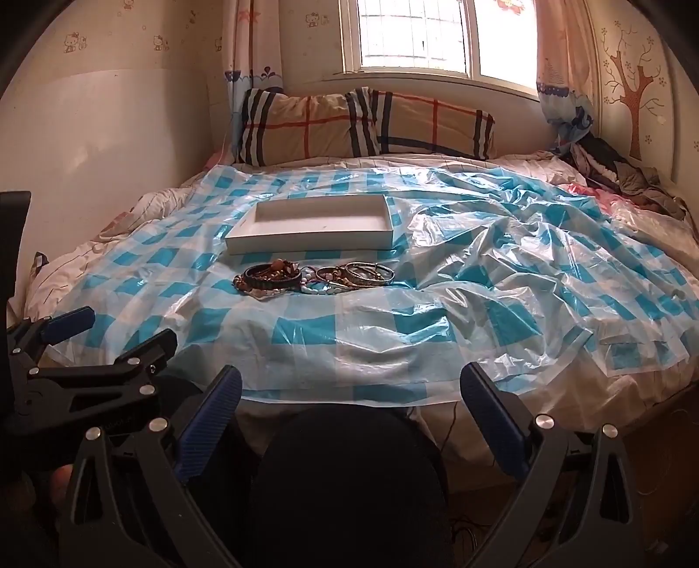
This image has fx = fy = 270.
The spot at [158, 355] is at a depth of 0.116m.
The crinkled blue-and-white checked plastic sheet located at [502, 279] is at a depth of 0.328m.
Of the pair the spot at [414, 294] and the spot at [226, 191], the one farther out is the spot at [226, 191].
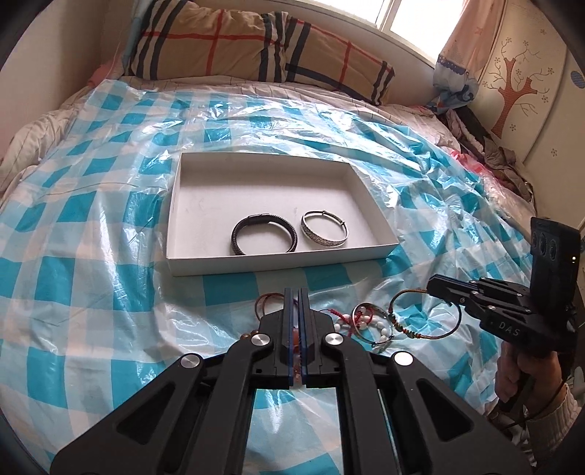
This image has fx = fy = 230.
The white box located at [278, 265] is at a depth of 0.243m.
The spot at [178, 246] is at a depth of 0.237m.
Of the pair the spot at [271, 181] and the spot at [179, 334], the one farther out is the spot at [271, 181].
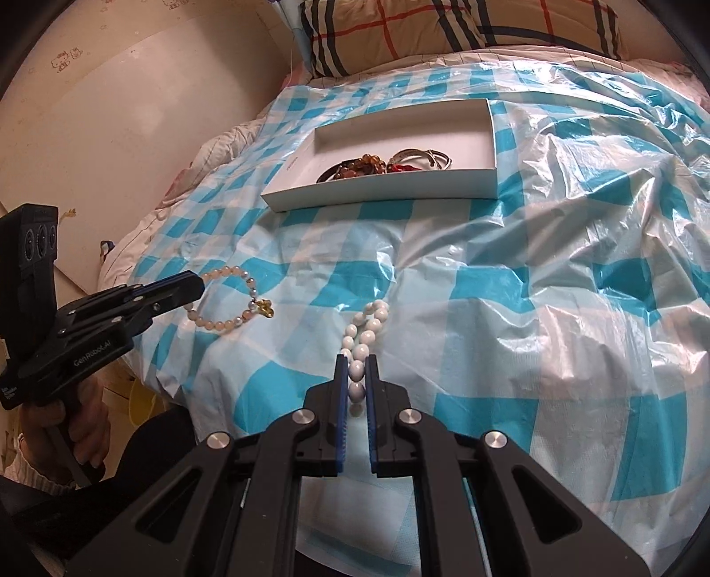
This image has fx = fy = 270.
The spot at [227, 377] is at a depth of 0.163m.
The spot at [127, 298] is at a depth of 0.139m.
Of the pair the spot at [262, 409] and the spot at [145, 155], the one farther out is the spot at [145, 155].
